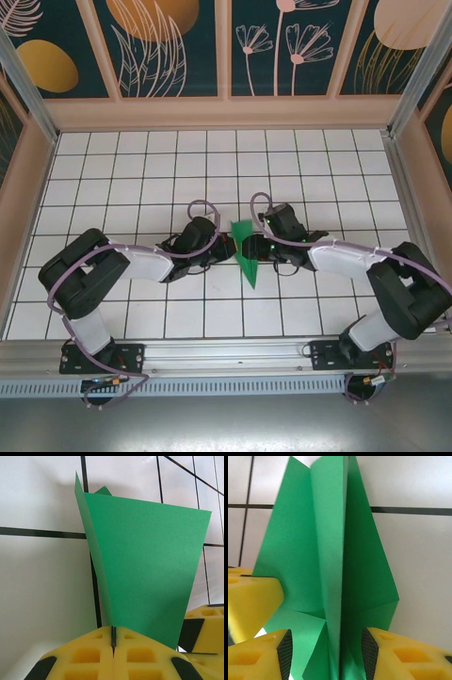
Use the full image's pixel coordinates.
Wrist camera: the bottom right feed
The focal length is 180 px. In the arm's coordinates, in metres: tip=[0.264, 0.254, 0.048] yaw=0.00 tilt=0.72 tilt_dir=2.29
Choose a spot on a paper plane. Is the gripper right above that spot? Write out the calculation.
Paper plane: at (328, 549)
Going straight down, the gripper lands at: (347, 626)
Offset right in the image: about 0.000 m
Offset up in the image: about 0.046 m
Image right, in the arm's axes = (cos(yaw), sin(yaw)) = (cos(0.00), sin(0.00)) = (1.000, 0.000)
Image up, in the arm's axes = (-sin(yaw), cos(yaw)) = (0.000, 1.000)
Move = offset right * image right + offset up * image up = 0.000 * (1.000, 0.000) + 0.046 * (0.000, 1.000) = (0.000, 0.046) m
Target = tip + move = (0.264, 0.254) + (0.000, 0.046) = (0.264, 0.300) m
Distance to move = sqrt(0.000^2 + 0.046^2) = 0.046 m
Lined up (within 0.02 m)? 0.046 >= 0.02, so no
